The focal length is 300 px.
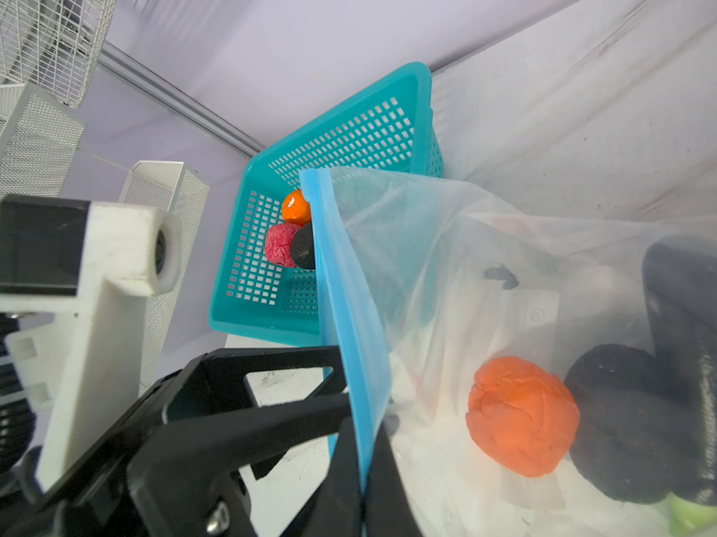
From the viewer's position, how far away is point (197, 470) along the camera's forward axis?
3.29 inches

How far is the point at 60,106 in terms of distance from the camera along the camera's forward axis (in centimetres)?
36.5

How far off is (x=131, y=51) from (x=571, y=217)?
0.696 metres

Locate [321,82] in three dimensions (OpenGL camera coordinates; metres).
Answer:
(-0.062, 0.293, -0.496)

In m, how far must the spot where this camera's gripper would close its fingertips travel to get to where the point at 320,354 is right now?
0.074

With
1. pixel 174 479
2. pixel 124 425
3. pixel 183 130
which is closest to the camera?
pixel 174 479

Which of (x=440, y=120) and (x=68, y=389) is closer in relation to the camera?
(x=68, y=389)

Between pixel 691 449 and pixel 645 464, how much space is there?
22mm

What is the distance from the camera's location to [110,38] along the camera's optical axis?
0.491 meters

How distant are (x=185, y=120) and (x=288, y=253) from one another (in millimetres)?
384

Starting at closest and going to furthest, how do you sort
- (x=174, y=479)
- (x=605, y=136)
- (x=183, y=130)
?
(x=174, y=479), (x=605, y=136), (x=183, y=130)

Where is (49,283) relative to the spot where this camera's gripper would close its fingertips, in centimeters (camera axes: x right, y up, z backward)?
(-9.8, 4.3, 0.0)

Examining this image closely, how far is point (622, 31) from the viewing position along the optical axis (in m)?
0.265

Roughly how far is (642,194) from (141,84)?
0.736 m

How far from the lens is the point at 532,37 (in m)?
0.323

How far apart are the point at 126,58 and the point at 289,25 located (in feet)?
1.067

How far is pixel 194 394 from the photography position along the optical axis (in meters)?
0.135

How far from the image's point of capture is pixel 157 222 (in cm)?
10.8

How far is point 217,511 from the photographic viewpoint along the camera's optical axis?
0.088 m

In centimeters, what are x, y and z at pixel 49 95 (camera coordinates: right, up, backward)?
(-36.7, 19.3, -35.2)

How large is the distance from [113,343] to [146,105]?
0.629 m

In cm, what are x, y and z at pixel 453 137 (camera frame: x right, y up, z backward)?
(11.5, 15.0, -36.2)

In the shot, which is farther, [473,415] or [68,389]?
[473,415]

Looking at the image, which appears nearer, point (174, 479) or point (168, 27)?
point (174, 479)

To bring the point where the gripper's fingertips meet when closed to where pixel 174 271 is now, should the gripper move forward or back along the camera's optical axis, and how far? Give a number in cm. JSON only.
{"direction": "forward", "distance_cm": 2.8}

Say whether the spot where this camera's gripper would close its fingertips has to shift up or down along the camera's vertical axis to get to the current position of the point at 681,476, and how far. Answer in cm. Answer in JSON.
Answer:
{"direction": "down", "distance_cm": 5.6}

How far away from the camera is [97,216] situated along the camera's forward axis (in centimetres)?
10.0
